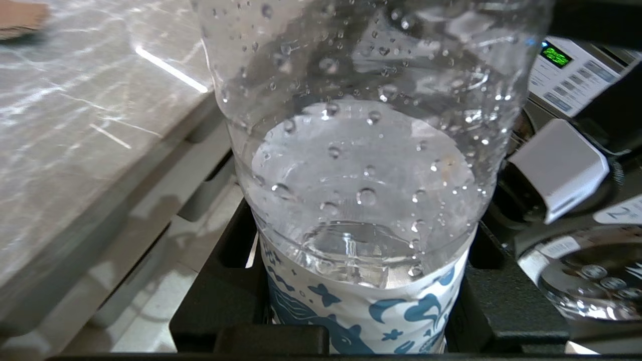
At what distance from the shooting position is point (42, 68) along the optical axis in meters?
0.294

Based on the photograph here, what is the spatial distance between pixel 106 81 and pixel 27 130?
81mm

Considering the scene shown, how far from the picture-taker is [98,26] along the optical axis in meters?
0.346

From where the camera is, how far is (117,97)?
0.307 meters

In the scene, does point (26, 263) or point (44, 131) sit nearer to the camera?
point (26, 263)

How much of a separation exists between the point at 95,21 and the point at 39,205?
0.739ft

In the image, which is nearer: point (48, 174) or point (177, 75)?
point (48, 174)

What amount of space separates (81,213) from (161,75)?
0.169 metres

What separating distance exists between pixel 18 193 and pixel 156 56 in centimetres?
19.2

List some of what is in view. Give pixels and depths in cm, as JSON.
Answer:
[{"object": "counter", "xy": [75, 126], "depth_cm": 27.7}]

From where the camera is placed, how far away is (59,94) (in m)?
0.287

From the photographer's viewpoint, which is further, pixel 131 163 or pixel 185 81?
pixel 185 81

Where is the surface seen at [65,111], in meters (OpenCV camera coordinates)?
(-0.218, -0.063, 0.281)

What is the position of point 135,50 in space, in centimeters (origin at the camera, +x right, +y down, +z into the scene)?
(-19.6, -14.2, 34.7)

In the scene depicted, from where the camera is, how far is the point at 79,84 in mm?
300

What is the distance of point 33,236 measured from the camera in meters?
0.222

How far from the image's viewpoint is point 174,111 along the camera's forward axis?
0.323 metres

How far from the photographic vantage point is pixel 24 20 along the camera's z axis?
0.315m
